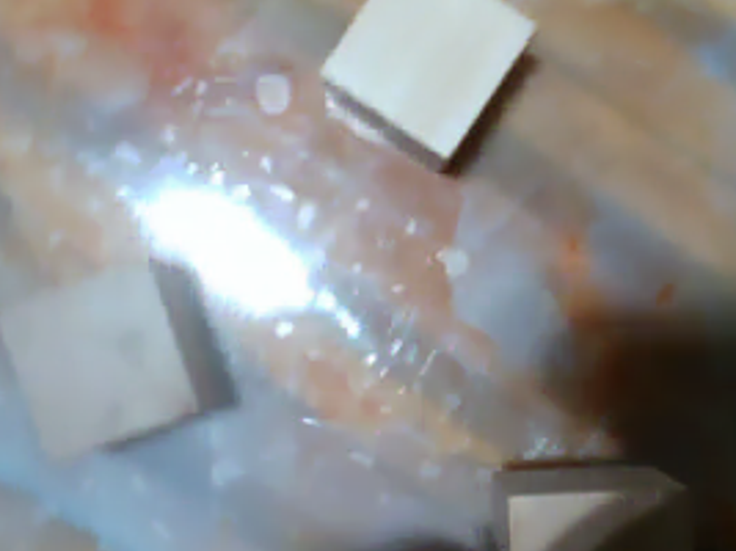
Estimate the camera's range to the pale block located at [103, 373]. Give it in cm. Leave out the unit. 23
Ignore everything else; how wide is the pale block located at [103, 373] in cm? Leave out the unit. 3
